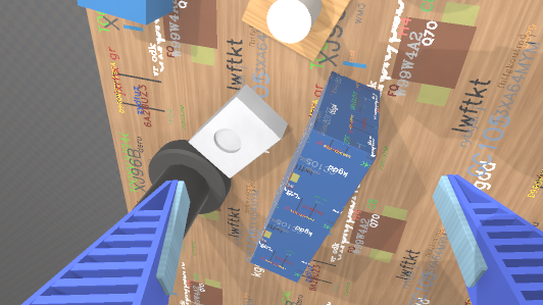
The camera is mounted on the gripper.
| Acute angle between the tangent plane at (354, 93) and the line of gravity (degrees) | 0 deg |
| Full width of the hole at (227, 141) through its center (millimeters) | 27mm |
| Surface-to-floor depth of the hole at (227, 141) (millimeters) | 4mm |
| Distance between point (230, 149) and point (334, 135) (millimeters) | 145mm |
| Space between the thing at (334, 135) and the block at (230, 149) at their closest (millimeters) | 17mm |
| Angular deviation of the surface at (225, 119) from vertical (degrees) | 90 deg |
